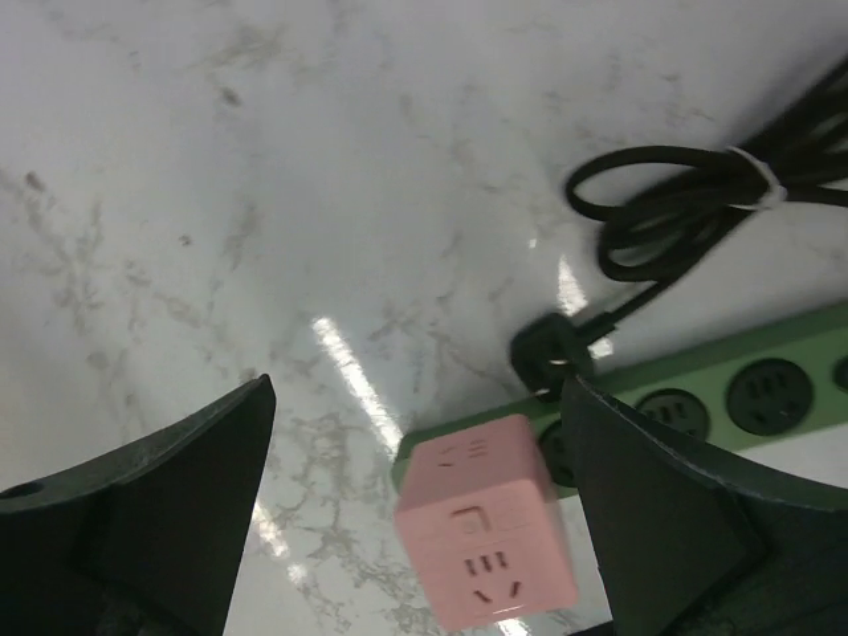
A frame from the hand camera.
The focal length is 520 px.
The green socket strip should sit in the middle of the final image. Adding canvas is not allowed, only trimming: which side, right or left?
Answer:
Left.
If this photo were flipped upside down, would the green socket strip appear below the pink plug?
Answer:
Yes.
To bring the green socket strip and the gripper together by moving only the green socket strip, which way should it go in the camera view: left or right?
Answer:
Left.
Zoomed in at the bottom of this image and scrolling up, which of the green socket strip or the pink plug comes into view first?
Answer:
The pink plug.
